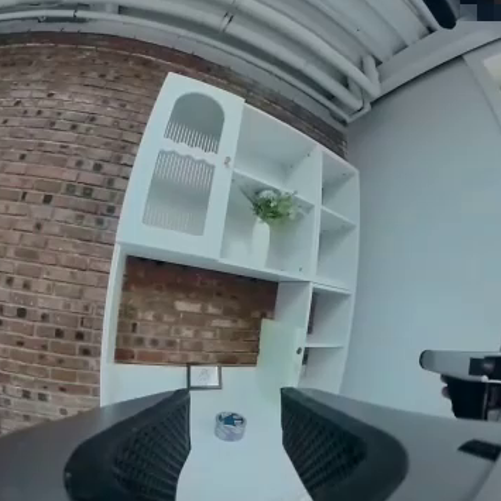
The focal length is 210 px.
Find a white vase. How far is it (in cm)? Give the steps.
Position in the image: (258, 249)
Edge pixels: (257, 267), (261, 221)
Size in the image = sqrt((261 - 257)^2 + (267 - 221)^2) = 46 px
Real size ≈ 18.1 cm
Depth = focal length * real size / size in the image = 210 * 18.1 / 46 = 82.6 cm
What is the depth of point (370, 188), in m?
1.24
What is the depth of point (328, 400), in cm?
9.1
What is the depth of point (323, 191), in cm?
117.5
